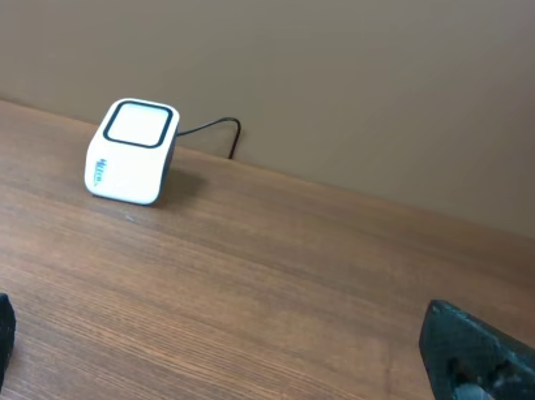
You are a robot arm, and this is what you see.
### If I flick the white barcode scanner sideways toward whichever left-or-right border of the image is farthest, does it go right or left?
right

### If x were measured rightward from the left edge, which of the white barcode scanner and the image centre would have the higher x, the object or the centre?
the centre

